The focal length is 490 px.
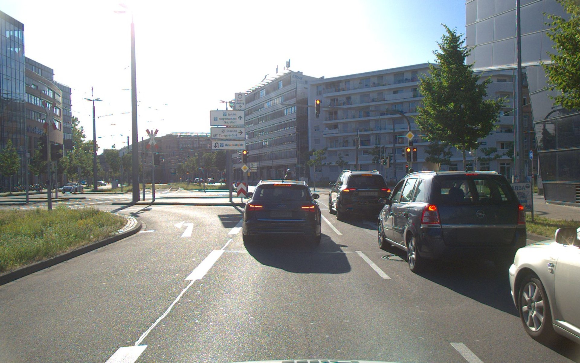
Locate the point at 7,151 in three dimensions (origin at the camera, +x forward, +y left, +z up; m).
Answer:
(67.03, 39.55, 3.52)

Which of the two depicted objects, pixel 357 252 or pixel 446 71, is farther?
pixel 446 71

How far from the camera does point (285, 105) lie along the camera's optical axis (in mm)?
29736

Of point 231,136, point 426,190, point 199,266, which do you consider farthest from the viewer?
point 231,136

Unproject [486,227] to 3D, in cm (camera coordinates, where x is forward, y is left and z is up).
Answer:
(714, -281, -67)

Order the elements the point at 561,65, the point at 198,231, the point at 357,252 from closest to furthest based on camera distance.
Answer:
the point at 357,252
the point at 561,65
the point at 198,231

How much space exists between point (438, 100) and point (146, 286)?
16246mm

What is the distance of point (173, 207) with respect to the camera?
978 inches

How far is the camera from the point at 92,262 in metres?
9.41

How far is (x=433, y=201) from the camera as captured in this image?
7.61 metres

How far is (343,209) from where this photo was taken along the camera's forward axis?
17.5 m

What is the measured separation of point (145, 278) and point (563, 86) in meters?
9.57

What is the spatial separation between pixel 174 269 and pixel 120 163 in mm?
74740

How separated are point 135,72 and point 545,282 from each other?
32.2 metres

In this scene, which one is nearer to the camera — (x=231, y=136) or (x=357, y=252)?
(x=357, y=252)

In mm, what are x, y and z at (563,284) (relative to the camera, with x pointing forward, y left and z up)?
(4197, -2313, -870)

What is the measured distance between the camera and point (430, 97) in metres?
20.4

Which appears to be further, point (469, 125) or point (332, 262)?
point (469, 125)

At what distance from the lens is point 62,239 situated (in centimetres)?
1079

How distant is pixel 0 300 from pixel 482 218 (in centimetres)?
673

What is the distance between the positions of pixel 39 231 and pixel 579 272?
12.6 metres

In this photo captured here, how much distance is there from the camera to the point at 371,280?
725 cm

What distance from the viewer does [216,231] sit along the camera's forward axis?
1408 centimetres
